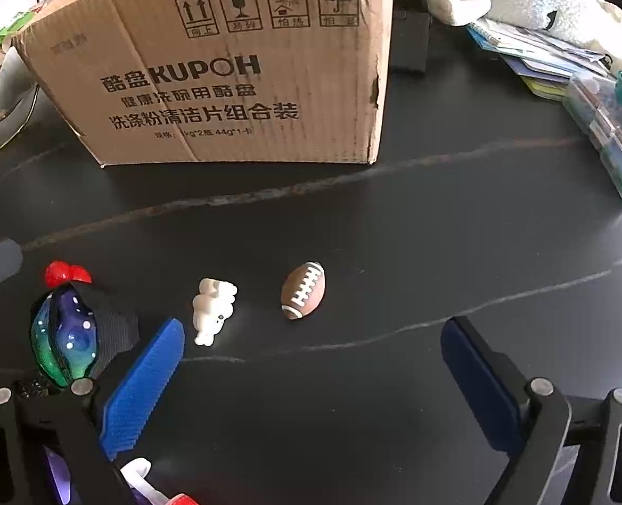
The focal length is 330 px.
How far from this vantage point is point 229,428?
0.146m

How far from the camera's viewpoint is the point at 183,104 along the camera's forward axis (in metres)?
0.171

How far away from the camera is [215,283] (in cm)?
16.2

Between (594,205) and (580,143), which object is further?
(580,143)

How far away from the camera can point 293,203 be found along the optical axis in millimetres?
208

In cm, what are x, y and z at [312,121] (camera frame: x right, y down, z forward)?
(0.1, -7.5, 17.9)

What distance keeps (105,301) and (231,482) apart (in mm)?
108

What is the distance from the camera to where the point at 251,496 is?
0.419ft

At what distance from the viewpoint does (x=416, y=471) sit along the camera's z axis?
0.128 meters

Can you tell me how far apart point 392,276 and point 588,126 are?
0.265 metres

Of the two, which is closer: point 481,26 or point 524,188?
point 524,188

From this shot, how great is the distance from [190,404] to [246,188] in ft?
0.465

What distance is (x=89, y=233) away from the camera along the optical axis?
211 millimetres

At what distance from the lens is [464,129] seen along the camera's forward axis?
232 millimetres

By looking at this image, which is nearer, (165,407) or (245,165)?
(165,407)

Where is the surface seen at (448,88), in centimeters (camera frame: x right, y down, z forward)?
(13.0, -15.2, 26.0)

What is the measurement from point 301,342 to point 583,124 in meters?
0.330

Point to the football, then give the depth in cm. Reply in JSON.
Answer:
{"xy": [303, 290], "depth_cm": 15.9}
